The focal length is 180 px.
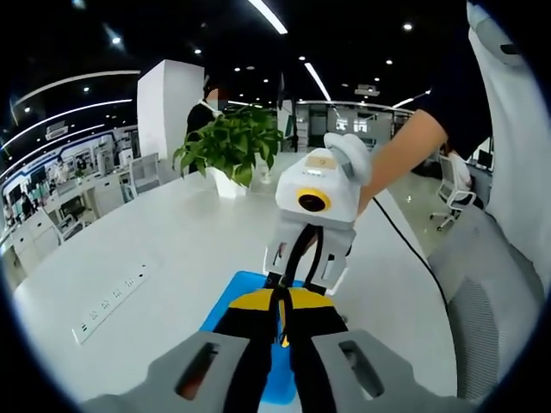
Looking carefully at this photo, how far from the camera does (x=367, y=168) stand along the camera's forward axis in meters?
0.139

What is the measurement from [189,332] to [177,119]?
3.331 metres

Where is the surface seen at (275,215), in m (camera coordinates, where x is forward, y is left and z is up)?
(0.528, 0.008, -0.023)

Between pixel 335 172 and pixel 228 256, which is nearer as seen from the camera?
pixel 335 172

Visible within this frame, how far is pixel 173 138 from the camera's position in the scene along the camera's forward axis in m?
2.560

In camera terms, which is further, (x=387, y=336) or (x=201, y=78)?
(x=201, y=78)

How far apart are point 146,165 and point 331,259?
2528mm

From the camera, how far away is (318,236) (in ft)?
0.581

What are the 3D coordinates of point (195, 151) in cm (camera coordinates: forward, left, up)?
(53.3, 27.1, 18.3)

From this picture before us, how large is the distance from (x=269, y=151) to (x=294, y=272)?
19.59 inches

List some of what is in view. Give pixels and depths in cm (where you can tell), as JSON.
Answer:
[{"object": "potted plant", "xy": [232, 145], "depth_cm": 51.9}, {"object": "container", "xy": [225, 303]}]

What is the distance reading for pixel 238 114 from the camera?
1.901ft

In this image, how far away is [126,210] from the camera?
0.616m

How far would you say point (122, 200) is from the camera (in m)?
1.780

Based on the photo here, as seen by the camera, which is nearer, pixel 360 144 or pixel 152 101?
pixel 360 144

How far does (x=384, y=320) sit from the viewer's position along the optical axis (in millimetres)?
199

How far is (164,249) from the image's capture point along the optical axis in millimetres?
381

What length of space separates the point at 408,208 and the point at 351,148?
9.408 ft
